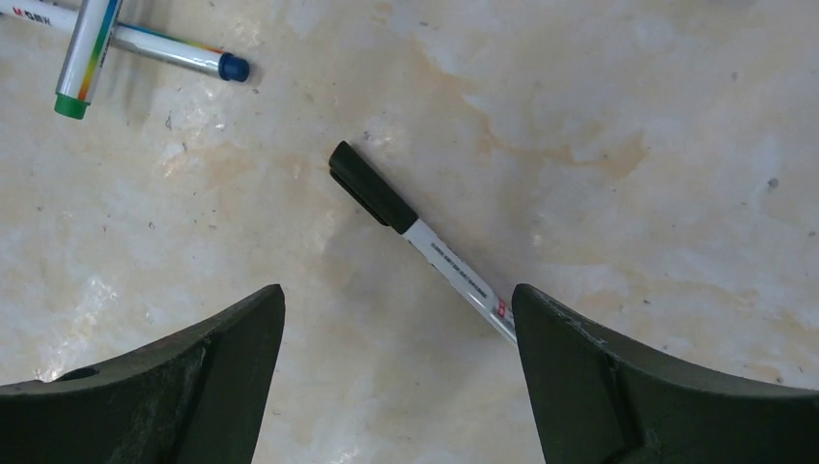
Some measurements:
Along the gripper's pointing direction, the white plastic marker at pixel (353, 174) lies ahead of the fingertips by four centimetres.
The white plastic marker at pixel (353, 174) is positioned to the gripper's left.
